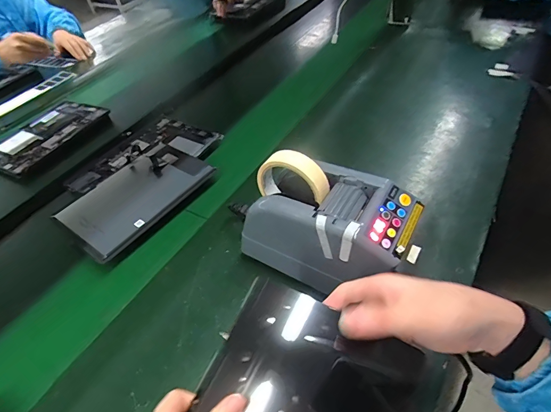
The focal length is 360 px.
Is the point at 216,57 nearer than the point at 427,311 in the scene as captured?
No

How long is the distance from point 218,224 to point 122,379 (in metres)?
0.248

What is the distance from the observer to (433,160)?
668mm

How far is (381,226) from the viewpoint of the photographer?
400 millimetres

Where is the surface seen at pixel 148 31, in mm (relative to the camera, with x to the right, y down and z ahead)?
(-472, -651, 1344)

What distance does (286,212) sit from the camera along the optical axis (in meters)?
0.426

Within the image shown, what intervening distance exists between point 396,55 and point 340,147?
19.17 inches

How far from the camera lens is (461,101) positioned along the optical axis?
2.612 ft

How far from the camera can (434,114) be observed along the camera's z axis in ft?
2.525

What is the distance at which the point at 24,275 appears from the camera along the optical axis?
570 millimetres

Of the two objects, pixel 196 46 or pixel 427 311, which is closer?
pixel 427 311

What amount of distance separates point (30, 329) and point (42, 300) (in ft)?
0.190

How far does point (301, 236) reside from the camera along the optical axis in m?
0.430

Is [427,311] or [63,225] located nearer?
[427,311]

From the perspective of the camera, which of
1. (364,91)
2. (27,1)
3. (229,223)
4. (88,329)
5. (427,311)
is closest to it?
(427,311)

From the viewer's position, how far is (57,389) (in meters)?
0.403

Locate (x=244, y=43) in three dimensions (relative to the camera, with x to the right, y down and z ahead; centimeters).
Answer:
(-11.9, -62.2, 138.9)

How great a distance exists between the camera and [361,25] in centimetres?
92.3

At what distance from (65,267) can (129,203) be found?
0.145 m

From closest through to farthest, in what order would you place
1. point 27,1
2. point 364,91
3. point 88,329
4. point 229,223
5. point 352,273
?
point 352,273 → point 88,329 → point 229,223 → point 364,91 → point 27,1

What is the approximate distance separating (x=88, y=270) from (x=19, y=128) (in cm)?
49.9

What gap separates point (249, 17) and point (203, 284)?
1.095 metres

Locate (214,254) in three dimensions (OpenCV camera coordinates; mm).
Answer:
(-92, 73, 535)
